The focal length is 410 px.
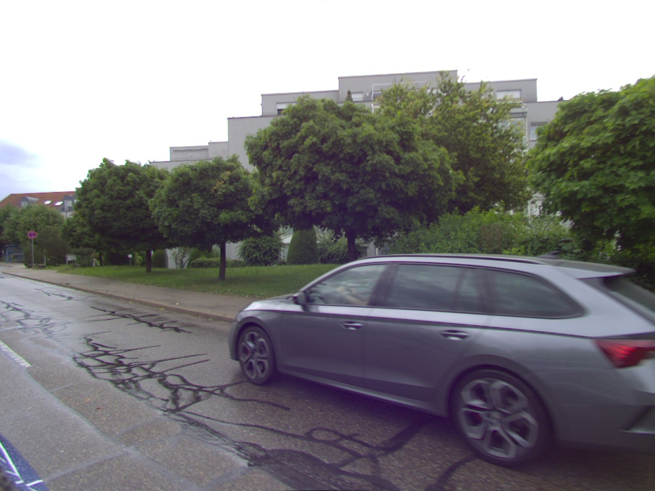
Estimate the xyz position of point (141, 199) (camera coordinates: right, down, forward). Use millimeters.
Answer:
(-8395, -2023, 18409)

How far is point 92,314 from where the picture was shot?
10302 mm

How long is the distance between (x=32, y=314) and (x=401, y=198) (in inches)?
376

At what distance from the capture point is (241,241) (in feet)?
51.1

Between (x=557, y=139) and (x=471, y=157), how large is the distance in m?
4.54

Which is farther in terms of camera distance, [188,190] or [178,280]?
[178,280]

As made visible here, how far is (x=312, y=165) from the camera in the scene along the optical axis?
9.47 meters

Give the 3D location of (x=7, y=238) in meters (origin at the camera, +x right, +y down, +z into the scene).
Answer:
(-43.15, -0.88, 54.84)

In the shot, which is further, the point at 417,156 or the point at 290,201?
the point at 290,201

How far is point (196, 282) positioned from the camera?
672 inches

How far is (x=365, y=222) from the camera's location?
32.4ft

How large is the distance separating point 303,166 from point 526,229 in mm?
4969

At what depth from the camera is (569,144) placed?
655 cm

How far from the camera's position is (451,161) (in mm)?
10552

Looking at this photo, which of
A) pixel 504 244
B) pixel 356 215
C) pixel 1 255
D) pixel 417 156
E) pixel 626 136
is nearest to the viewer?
pixel 626 136

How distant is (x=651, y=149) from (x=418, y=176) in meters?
4.53

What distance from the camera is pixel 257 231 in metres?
16.2

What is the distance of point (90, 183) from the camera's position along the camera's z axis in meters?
18.9

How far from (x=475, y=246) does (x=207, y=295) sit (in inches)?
338

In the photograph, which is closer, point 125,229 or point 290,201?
point 290,201

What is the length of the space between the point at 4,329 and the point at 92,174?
1362cm

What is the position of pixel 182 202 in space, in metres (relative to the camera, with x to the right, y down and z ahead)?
(-5.04, -1.46, 14.21)

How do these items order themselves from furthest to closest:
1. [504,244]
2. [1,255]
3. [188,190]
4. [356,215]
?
[1,255], [188,190], [356,215], [504,244]
